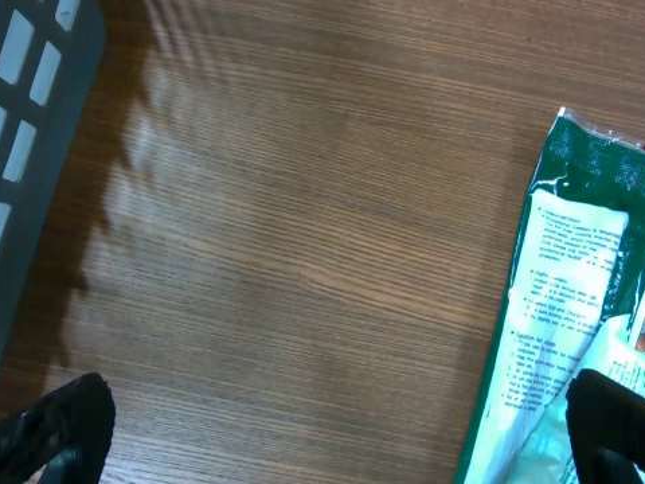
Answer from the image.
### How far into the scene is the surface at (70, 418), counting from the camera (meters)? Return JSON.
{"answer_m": 0.081}

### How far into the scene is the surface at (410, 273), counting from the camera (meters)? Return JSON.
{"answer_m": 0.241}

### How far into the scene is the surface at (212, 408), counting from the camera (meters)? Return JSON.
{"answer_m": 0.237}

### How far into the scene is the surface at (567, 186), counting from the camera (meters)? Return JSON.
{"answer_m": 0.232}

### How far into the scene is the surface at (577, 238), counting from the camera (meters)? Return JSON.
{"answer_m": 0.227}

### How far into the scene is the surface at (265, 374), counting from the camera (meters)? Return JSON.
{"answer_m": 0.238}

